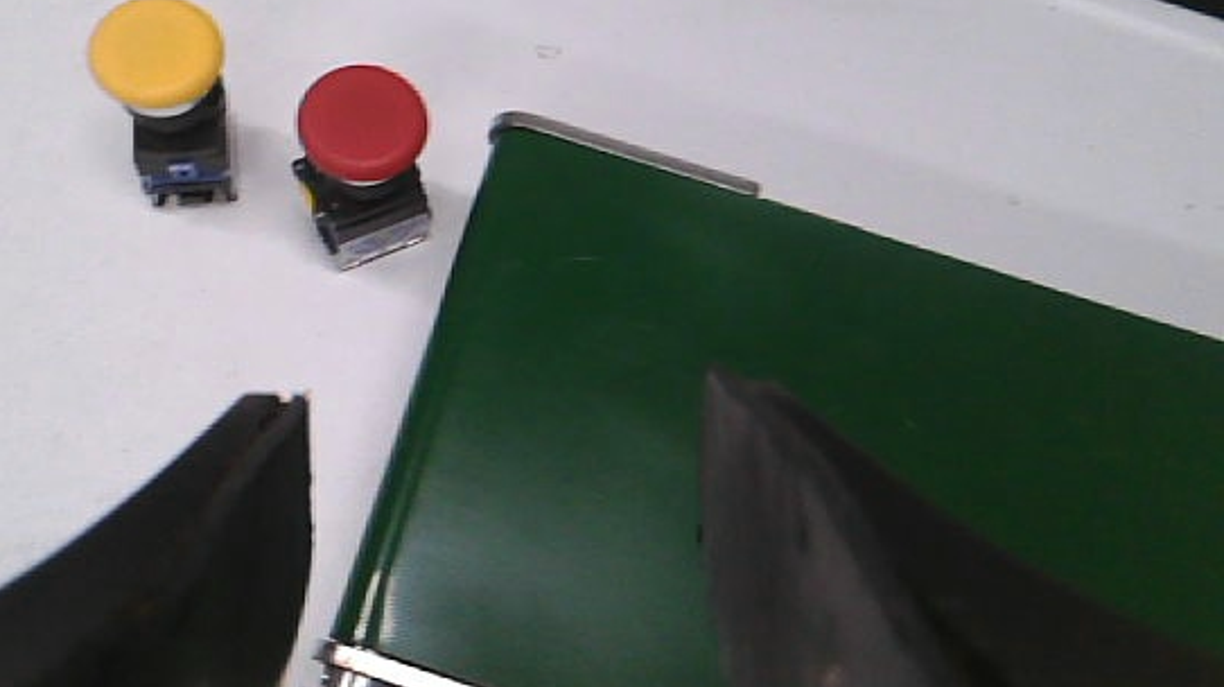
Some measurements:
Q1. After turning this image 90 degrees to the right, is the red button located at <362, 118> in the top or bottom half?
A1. top

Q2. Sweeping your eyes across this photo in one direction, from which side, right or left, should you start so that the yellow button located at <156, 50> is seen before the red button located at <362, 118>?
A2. left

